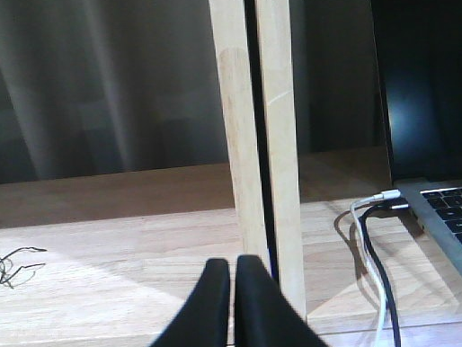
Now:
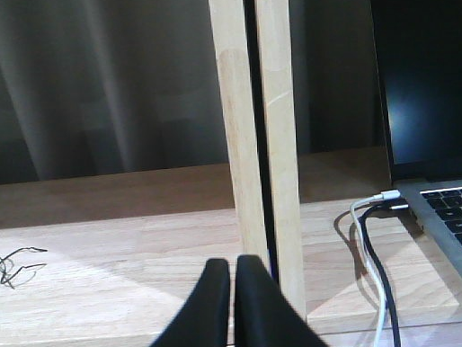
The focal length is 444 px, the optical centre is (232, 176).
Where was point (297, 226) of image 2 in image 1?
[298, 225]
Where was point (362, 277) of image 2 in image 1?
[362, 277]
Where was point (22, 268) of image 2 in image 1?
[22, 268]
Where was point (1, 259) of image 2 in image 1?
[0, 259]
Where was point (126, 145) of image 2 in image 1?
[125, 144]
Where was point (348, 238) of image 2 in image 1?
[348, 238]
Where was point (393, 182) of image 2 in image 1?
[393, 182]
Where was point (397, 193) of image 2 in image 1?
[397, 193]
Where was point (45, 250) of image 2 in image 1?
[44, 250]
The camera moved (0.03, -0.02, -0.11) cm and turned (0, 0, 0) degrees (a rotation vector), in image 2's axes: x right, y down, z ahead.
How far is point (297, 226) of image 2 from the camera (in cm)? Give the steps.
Same point in image 1: (298, 225)
Lens distortion: small
With the camera's turn undone = (298, 225) rotated by (0, 0, 0) degrees = (298, 225)
Shift in x = 298 - 297 = 1 px, too small to triangulate
Depth: about 30.5 cm
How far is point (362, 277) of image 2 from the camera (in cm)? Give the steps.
Same point in image 1: (362, 277)
Lens distortion: small
With the camera's turn undone = (362, 277) rotated by (0, 0, 0) degrees = (362, 277)
Shift in x = 362 - 362 = 0 px, too small to triangulate
Depth: about 37.0 cm
